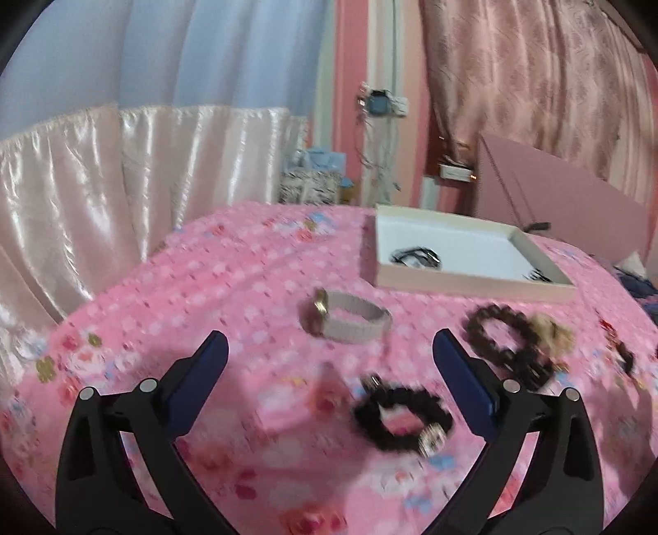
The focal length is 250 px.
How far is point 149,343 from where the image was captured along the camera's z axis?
0.188m

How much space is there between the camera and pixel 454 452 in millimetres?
122

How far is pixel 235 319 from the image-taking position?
23.5 cm

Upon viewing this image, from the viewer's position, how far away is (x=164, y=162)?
328 millimetres

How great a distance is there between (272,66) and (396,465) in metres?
0.757

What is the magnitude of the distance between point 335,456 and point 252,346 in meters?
0.120

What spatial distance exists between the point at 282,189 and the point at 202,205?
0.313 meters

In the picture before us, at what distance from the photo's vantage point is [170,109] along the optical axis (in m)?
0.281

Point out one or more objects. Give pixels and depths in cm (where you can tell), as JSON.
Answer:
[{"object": "black scrunchie", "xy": [403, 416], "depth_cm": 15.5}, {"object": "pale watch", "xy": [348, 321]}, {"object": "dark bead bracelet", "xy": [508, 346]}, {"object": "white box", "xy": [469, 284], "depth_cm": 27.8}]

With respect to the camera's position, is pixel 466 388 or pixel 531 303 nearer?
pixel 466 388

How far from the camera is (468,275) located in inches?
10.71

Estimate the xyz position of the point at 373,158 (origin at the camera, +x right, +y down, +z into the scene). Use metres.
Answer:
(0.206, -0.484, 1.093)

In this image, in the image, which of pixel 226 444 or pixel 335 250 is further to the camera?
pixel 335 250

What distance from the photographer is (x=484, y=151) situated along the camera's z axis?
0.900m

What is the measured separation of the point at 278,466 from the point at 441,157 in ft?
4.057

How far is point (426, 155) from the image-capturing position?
3.425 feet

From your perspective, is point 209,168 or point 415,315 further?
point 209,168

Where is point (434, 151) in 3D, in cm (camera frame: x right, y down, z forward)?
(48.7, -51.8, 102.6)
